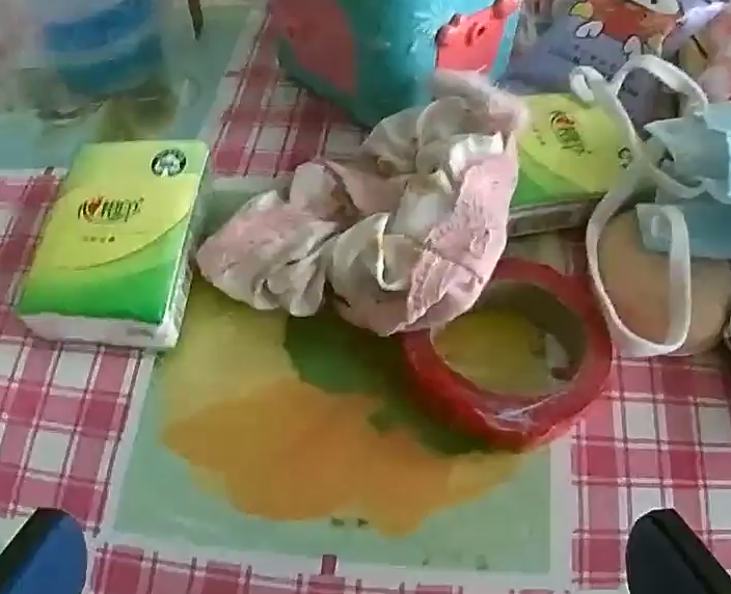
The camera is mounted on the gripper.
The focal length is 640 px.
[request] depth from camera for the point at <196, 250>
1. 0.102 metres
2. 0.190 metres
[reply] 2
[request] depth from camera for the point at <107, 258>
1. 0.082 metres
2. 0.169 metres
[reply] 2
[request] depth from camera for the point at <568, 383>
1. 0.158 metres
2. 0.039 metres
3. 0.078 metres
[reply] 1
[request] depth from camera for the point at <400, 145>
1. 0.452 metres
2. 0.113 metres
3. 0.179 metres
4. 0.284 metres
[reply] 3
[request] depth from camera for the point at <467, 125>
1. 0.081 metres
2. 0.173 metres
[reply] 2
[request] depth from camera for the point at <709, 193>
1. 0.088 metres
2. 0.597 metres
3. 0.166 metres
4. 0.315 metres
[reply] 3
